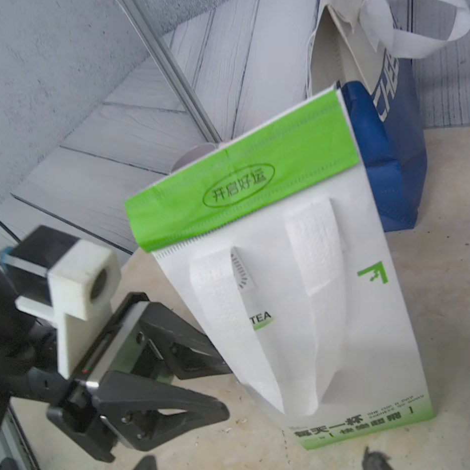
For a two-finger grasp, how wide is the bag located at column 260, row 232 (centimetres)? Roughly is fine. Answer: 11 centimetres
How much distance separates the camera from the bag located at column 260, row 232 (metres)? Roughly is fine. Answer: 0.16 metres
